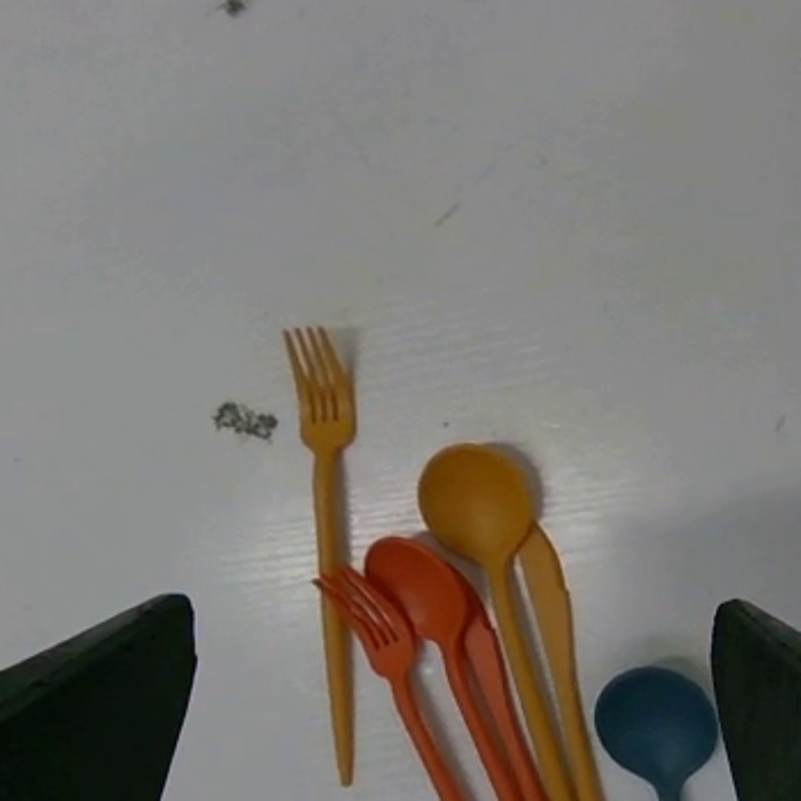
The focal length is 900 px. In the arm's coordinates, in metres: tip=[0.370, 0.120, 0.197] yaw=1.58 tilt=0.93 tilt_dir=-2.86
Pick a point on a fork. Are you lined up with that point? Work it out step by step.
Fork: at (322, 379)
Going straight down, the gripper lands at: (642, 564)
Offset right in the picture: about -0.123 m
Offset up in the picture: about 0.069 m
Picture right, in the arm's axes = (cos(yaw), sin(yaw)) = (cos(1.58), sin(1.58)) = (-0.009, 1.000)
Picture up, in the arm's axes = (-sin(yaw), cos(yaw)) = (-1.000, -0.009)
Move = offset right * picture right + offset up * picture up = -0.123 * (-0.009, 1.000) + 0.069 * (-1.000, -0.009) = (-0.068, -0.124) m
New position = tip + move = (0.370, 0.120) + (-0.068, -0.124) = (0.302, -0.004) m
Distance to move = sqrt((-0.068)^2 + (-0.124)^2) = 0.141 m
Lined up (within 0.02 m)? 0.141 >= 0.02, so no
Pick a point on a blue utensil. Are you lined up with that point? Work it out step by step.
Blue utensil: at (655, 717)
Going straight down, the gripper lands at: (642, 564)
Offset right in the picture: about 0.007 m
Offset up in the picture: about -0.051 m
Picture right, in the arm's axes = (cos(yaw), sin(yaw)) = (cos(1.58), sin(1.58)) = (-0.009, 1.000)
Picture up, in the arm's axes = (-sin(yaw), cos(yaw)) = (-1.000, -0.009)
Move = offset right * picture right + offset up * picture up = 0.007 * (-0.009, 1.000) + (-0.051) * (-1.000, -0.009) = (0.051, 0.007) m
New position = tip + move = (0.370, 0.120) + (0.051, 0.007) = (0.421, 0.127) m
Distance to move = sqrt(0.051^2 + 0.007^2) = 0.051 m
Lined up (within 0.02 m)? 0.051 >= 0.02, so no
